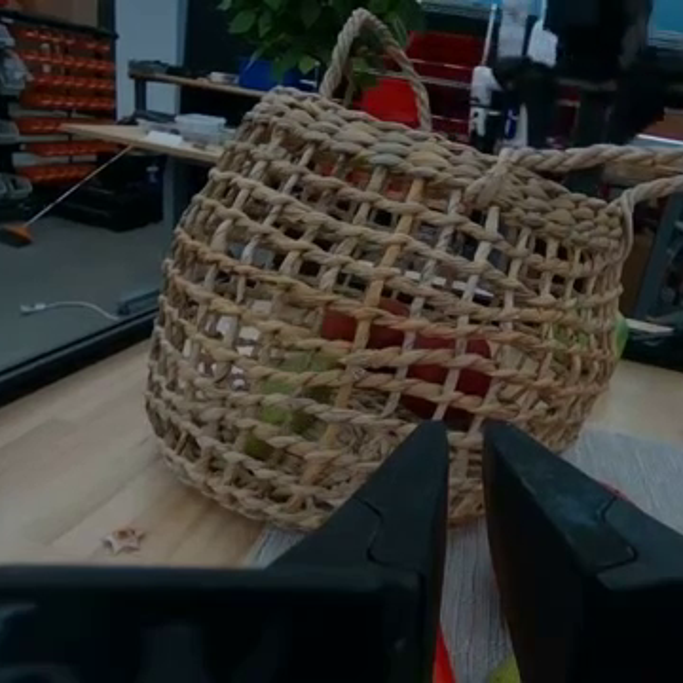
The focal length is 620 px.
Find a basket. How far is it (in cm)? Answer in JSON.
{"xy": [395, 325], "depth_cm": 27.5}
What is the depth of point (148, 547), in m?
0.326
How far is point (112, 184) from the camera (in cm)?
410.8
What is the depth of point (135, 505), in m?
0.357
